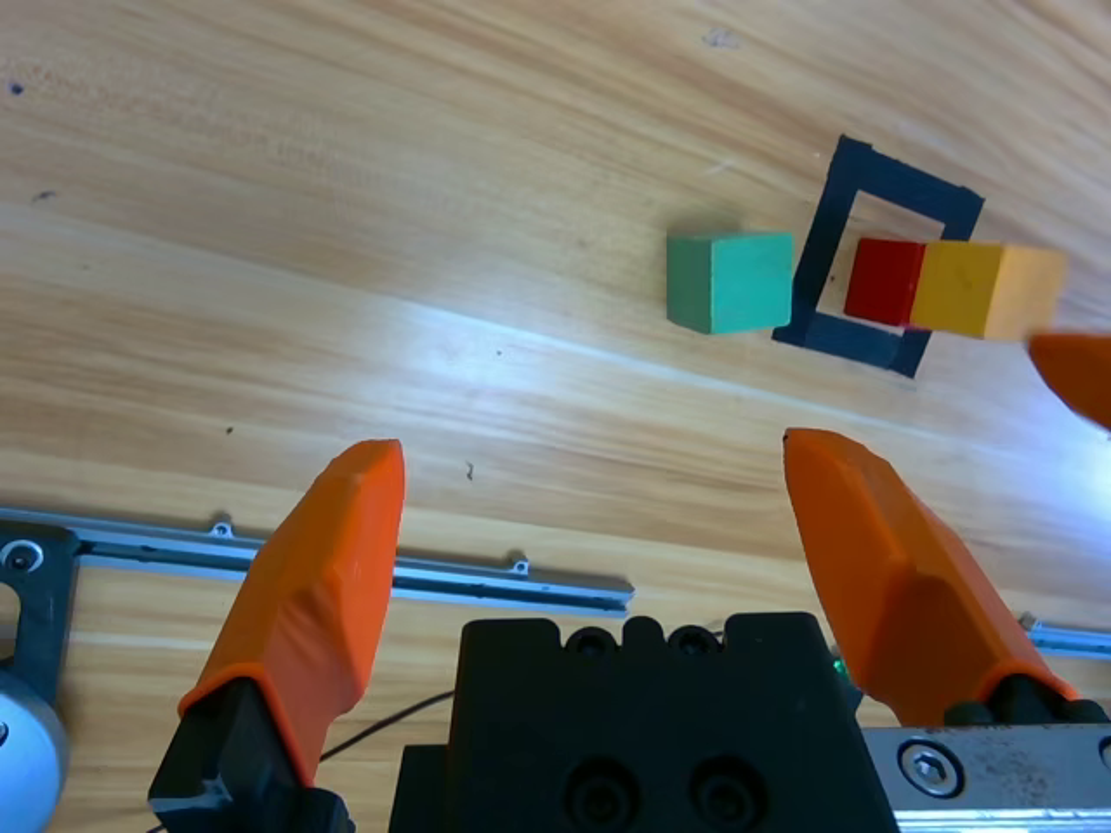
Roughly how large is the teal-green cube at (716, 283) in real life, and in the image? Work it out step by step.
Physical size: about 5.4 cm
Endpoints: (667, 283), (790, 283)
Size in pixels = 790 - 667 = 123 px
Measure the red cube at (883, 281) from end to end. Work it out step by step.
Physical size: about 3.8 cm
Endpoints: (875, 320), (893, 240)
Size in pixels = sqrt((893 - 875)^2 + (320 - 240)^2) = 82 px
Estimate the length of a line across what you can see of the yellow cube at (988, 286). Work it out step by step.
Physical size: about 3.9 cm
Endpoints: (982, 338), (995, 243)
Size in pixels = sqrt((995 - 982)^2 + (338 - 243)^2) = 96 px
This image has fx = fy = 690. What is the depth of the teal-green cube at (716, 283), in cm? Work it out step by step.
Distance = focal length * physical size / size in pixels = 690 * 5.4 / 123 = 30.3 cm
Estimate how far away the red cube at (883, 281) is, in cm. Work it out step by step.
Distance = focal length * physical size / size in pixels = 690 * 3.8 / 82 = 32.0 cm
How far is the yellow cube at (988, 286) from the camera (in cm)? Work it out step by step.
Distance = focal length * physical size / size in pixels = 690 * 3.9 / 96 = 28.0 cm
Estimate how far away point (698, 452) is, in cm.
35.5
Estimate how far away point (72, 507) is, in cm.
27.1
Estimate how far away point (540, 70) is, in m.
0.278
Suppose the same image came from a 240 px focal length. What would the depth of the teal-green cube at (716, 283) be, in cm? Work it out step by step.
Distance = focal length * physical size / size in pixels = 240 * 5.4 / 123 = 10.5 cm
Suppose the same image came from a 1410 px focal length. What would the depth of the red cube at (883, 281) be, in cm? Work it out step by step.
Distance = focal length * physical size / size in pixels = 1410 * 3.8 / 82 = 65.3 cm
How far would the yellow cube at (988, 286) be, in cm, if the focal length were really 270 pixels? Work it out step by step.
Distance = focal length * physical size / size in pixels = 270 * 3.9 / 96 = 11.0 cm
